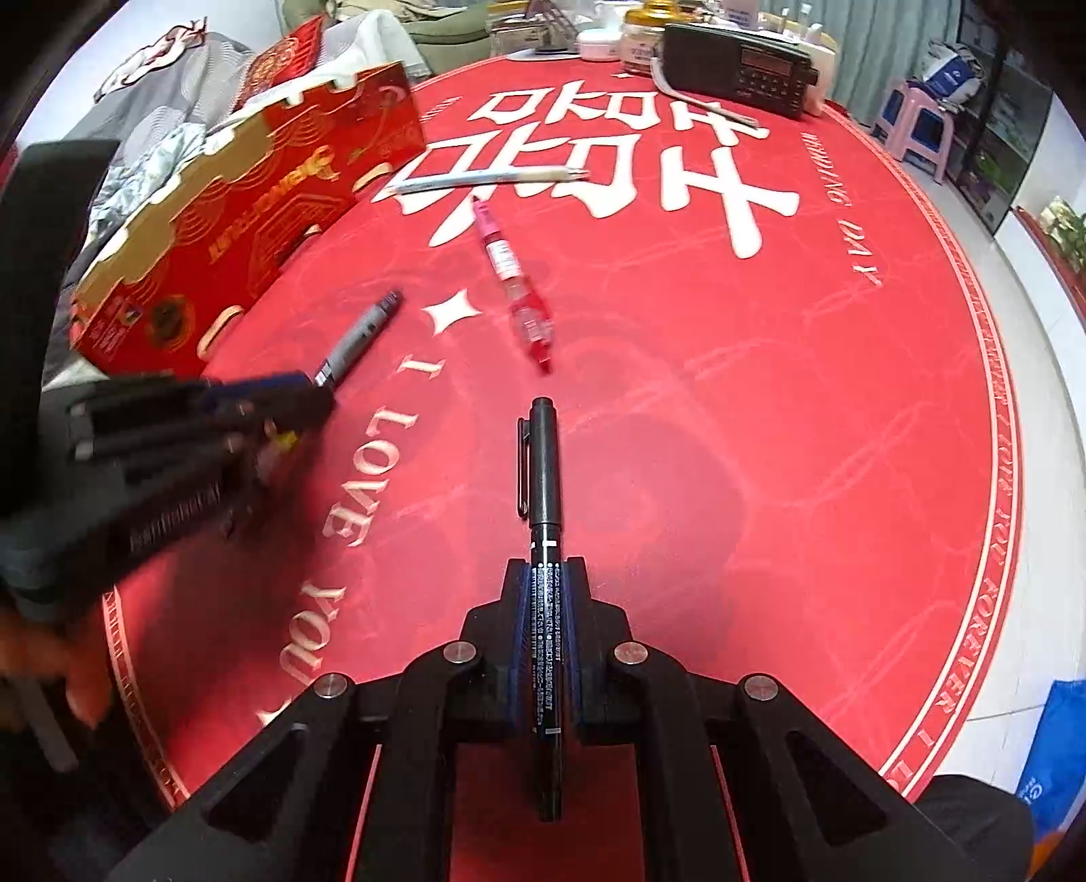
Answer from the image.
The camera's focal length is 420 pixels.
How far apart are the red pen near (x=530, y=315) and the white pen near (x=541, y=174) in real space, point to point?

12.8 centimetres

